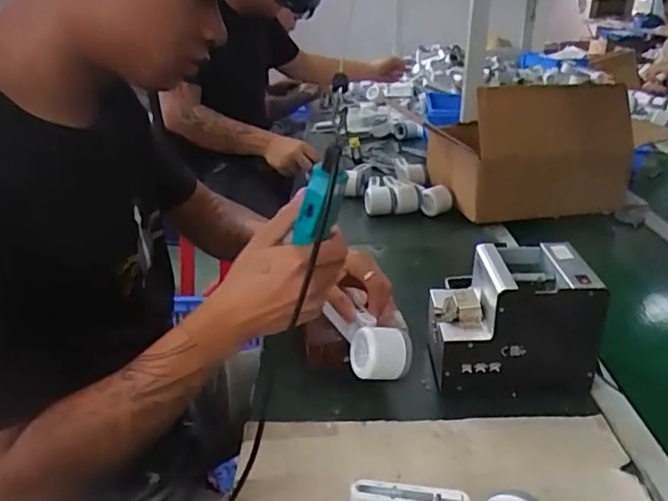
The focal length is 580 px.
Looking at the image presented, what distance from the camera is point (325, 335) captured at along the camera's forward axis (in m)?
0.747

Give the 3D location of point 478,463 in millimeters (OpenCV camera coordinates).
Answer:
(148, 218, 594)

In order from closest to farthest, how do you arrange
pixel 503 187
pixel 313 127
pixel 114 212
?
pixel 114 212 → pixel 503 187 → pixel 313 127

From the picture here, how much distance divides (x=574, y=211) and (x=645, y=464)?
0.740 metres

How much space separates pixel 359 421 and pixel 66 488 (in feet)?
0.964

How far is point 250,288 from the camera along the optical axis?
0.550 metres

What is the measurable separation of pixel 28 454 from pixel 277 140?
3.024 feet

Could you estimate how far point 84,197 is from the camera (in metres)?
0.634

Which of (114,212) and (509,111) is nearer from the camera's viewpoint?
(114,212)

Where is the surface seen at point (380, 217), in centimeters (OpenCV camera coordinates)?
(9.6, -6.8, 119.6)

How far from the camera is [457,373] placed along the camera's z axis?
679 millimetres

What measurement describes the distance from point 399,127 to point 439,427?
1.303m

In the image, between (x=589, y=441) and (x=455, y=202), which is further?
(x=455, y=202)

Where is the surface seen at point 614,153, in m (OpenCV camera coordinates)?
(0.562, -0.195, 1.144)

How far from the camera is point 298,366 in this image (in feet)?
2.358

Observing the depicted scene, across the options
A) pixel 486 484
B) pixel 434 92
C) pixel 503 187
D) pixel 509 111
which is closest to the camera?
pixel 486 484

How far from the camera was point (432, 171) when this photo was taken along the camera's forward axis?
133.3 centimetres

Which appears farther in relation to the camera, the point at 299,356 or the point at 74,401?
the point at 299,356

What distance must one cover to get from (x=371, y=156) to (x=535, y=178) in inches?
20.64

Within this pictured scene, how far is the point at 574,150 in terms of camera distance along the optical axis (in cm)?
114.6

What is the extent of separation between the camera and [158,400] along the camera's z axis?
1.732 feet

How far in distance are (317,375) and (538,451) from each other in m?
0.266

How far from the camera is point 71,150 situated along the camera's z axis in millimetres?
599
